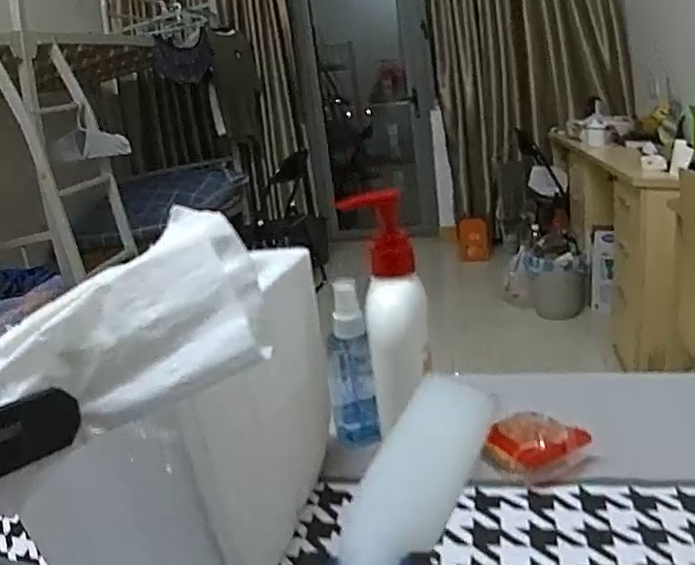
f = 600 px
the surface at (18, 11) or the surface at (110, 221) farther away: surface at (110, 221)
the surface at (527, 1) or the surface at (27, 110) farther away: surface at (527, 1)
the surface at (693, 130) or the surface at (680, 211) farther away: surface at (693, 130)
